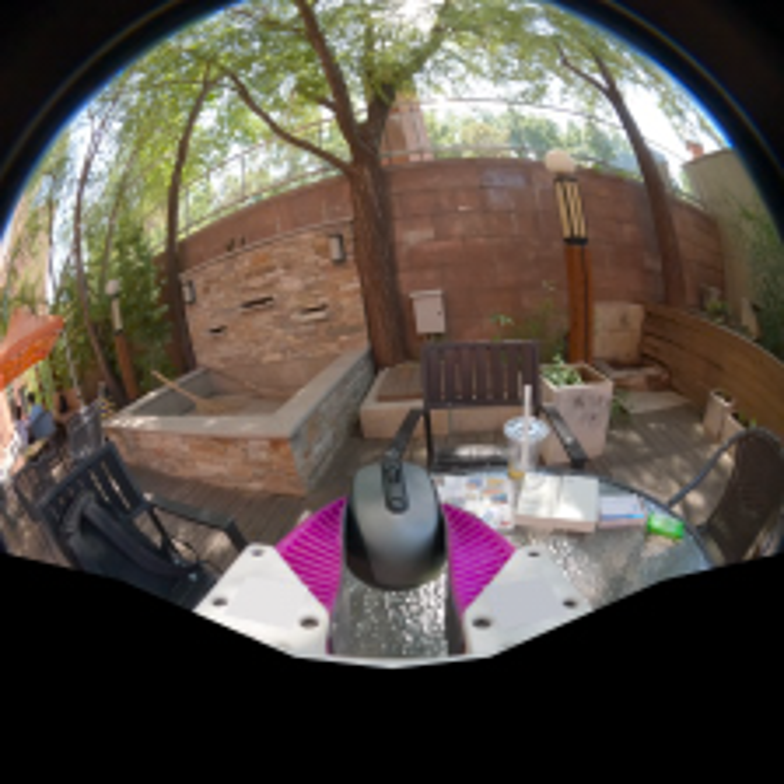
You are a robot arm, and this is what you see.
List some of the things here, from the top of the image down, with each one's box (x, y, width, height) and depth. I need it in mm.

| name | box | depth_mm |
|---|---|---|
| wooden lamp post | [546, 150, 49, 214] | 1571 |
| black chair | [392, 340, 196, 132] | 1168 |
| white planter | [539, 364, 73, 102] | 1534 |
| clear plastic cup | [504, 416, 46, 64] | 568 |
| white book | [514, 472, 84, 60] | 462 |

